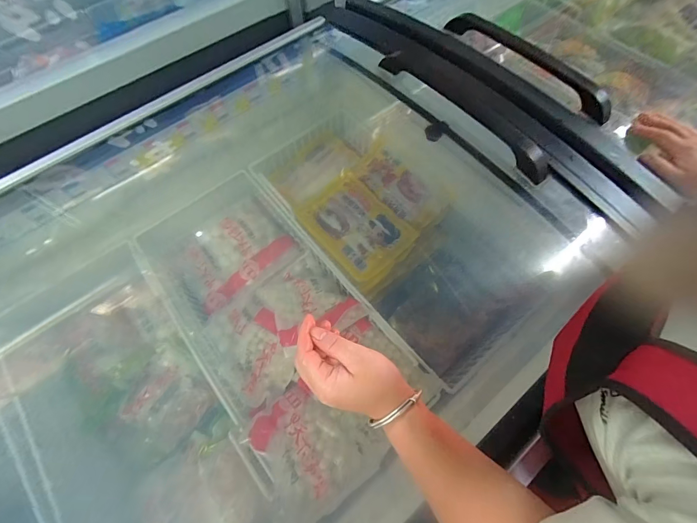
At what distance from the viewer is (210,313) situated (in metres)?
0.74

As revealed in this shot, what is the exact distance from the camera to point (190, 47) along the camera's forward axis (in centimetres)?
72.2

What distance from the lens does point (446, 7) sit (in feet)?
3.07

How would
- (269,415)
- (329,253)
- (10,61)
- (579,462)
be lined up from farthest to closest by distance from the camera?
(10,61) → (329,253) → (269,415) → (579,462)

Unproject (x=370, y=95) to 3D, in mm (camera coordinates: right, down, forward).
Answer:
(52, -397, 762)

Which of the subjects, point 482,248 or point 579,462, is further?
point 482,248

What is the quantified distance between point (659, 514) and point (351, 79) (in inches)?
31.34

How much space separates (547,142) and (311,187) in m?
0.52

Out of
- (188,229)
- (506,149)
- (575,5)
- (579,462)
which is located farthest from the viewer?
(575,5)

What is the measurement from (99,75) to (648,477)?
0.99 meters

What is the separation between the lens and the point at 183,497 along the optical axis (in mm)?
537

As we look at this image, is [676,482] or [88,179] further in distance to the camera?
[88,179]

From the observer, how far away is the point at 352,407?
0.29 metres

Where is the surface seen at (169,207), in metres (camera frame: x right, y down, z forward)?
(-0.389, -0.116, 0.690)

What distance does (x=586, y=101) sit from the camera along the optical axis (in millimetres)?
537

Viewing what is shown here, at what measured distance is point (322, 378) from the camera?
0.29m

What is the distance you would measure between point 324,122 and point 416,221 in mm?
378

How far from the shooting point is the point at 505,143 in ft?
1.53

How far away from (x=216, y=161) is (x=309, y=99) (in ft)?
0.90

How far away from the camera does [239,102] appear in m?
0.65

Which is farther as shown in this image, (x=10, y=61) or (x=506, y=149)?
(x=10, y=61)

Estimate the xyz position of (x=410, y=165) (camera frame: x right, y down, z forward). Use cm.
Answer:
(13.8, -21.4, 71.0)

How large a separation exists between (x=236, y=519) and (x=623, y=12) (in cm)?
165.6
